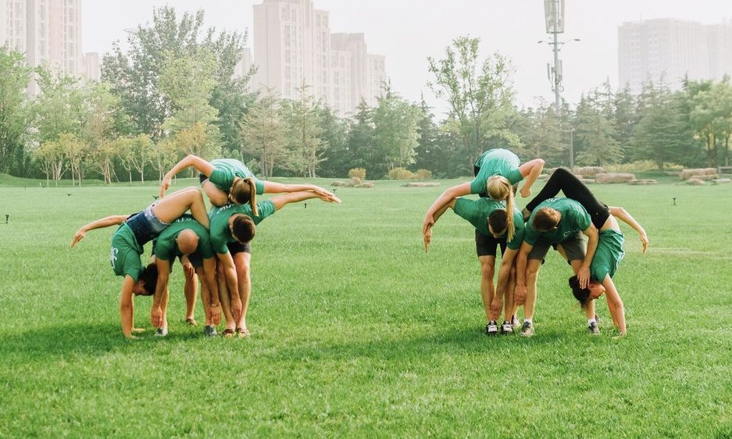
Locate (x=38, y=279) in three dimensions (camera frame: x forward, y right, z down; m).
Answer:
(9.95, -4.23, 0.77)

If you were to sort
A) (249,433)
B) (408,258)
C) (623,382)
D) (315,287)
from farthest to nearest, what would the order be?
1. (408,258)
2. (315,287)
3. (623,382)
4. (249,433)

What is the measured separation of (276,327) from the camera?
705 cm

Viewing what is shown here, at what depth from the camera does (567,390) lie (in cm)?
505

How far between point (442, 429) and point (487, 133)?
57.6 m

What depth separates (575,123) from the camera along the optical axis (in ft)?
217

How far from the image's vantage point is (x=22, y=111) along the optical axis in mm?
61156

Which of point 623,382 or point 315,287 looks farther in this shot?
point 315,287

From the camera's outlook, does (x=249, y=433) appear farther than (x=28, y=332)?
No

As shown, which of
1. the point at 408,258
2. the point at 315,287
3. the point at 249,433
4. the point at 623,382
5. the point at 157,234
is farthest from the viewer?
the point at 408,258

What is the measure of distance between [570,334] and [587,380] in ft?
4.69

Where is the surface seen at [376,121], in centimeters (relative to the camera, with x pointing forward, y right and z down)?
(6681, 95, -851)

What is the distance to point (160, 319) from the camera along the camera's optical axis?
656 cm

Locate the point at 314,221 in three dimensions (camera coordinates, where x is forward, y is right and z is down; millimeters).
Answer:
(19484, -1305, 49)

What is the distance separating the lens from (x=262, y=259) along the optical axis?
1209 centimetres

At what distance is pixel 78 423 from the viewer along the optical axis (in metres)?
4.42

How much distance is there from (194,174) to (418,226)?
150ft

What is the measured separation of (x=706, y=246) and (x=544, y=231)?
8.41 m

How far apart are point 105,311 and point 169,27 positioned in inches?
2917

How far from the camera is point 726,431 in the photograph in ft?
14.0

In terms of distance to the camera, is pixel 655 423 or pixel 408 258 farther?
pixel 408 258

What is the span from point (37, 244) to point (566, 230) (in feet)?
34.7

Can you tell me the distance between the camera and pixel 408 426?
4.38 m
